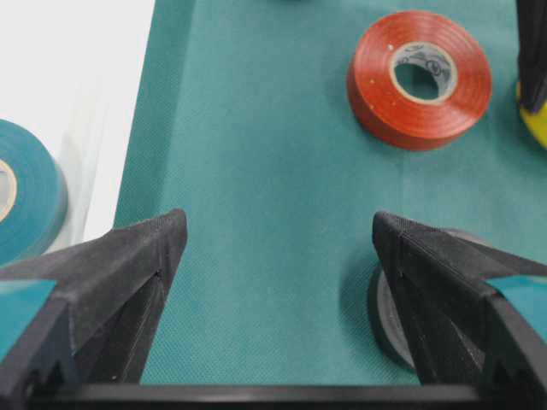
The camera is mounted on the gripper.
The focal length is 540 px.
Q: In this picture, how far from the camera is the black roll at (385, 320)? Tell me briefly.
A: 24.4 cm from the camera.
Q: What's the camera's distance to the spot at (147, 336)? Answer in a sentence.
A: The camera is 13.5 cm from the spot at (147, 336).
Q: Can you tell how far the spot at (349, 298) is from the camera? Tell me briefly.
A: Somewhere near 26.3 cm.
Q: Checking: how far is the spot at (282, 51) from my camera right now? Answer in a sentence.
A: It's about 29.9 cm away.
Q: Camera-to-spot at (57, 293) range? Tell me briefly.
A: Maybe 9.5 cm.
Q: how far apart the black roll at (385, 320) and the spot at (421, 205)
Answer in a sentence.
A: The distance is about 6.9 cm.
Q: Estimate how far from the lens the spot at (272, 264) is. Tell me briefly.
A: Estimated at 26.4 cm.
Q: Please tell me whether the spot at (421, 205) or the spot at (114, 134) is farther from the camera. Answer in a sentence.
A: The spot at (421, 205) is the more distant one.
